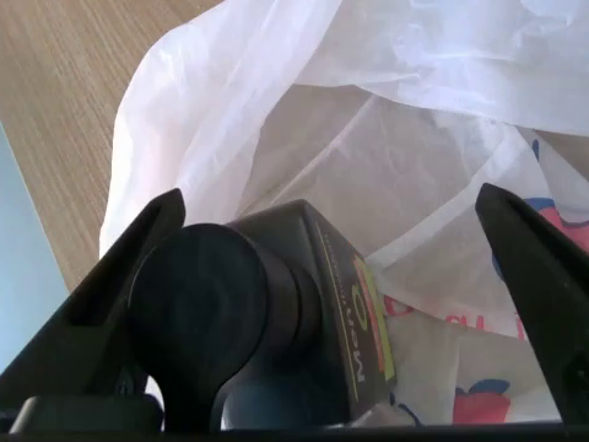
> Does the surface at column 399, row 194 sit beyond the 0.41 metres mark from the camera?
no
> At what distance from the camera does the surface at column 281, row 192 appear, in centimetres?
about 22.3 centimetres
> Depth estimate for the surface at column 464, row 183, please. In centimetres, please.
about 19.5 centimetres
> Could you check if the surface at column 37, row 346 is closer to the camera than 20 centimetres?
yes
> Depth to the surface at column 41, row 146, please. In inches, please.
about 11.5 inches
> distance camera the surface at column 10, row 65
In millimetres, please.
about 328 millimetres
